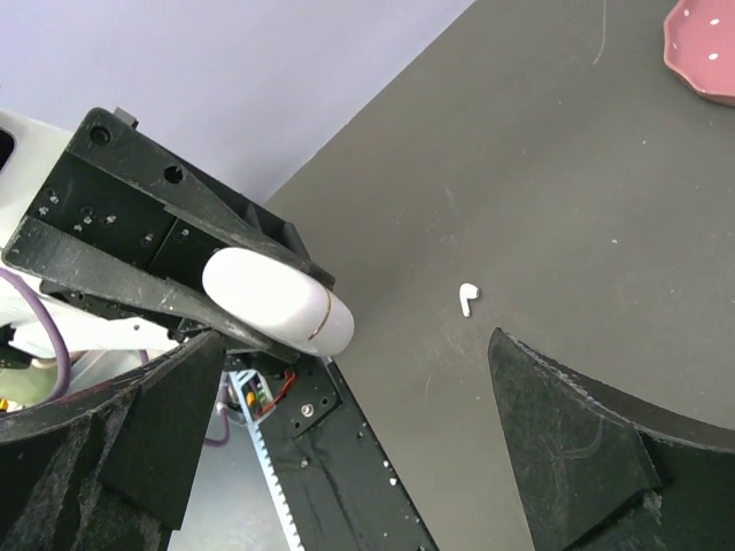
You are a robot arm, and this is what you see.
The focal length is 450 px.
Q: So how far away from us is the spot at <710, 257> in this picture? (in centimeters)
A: 35.5 centimeters
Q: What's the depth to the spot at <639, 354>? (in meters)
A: 0.352 meters
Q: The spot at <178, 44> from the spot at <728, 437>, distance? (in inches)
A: 25.0 inches
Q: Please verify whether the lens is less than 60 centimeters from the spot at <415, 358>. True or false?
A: True
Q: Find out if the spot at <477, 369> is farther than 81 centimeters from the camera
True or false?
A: False
